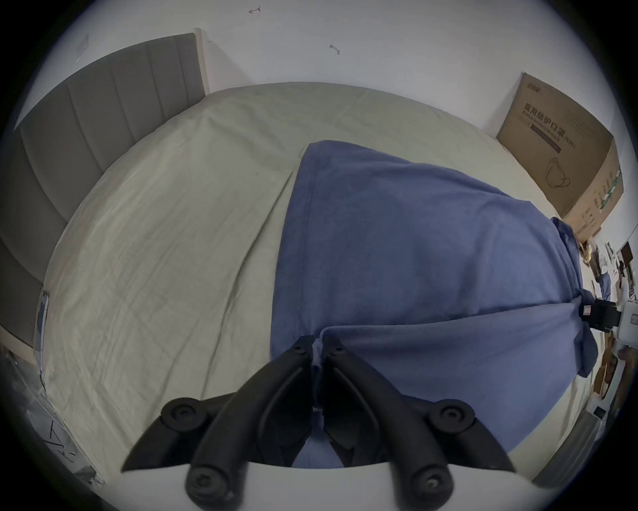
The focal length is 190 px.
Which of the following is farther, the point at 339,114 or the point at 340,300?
the point at 339,114

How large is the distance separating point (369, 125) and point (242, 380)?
38.9 centimetres

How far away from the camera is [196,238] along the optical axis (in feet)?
0.460

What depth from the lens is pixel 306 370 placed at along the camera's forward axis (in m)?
0.078

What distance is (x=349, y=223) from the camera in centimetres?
15.3

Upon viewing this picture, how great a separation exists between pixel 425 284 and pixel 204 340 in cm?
16.3

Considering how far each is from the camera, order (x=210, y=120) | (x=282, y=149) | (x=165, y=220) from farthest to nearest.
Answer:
(x=210, y=120) > (x=282, y=149) > (x=165, y=220)

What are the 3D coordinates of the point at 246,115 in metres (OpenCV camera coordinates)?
(-0.151, -0.290, 0.300)

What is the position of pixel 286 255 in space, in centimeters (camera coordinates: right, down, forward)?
(-2.4, 0.0, 13.6)

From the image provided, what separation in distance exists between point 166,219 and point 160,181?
0.096m

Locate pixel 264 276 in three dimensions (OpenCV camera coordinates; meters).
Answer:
(-0.038, 0.014, 0.127)

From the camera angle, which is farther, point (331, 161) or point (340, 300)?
point (331, 161)

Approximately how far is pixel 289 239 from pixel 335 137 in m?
0.194

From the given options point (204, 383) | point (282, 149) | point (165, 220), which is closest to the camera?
point (204, 383)

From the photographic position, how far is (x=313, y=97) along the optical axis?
1.264 feet

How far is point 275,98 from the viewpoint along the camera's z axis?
379 mm

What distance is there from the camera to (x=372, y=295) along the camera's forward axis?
0.413 ft

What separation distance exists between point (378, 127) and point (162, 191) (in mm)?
357

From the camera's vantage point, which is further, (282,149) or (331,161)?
(282,149)

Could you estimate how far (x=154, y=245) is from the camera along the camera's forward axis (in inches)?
5.30

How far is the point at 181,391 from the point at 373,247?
175mm

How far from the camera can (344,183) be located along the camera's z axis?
17.4cm

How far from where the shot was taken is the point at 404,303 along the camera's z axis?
0.406ft
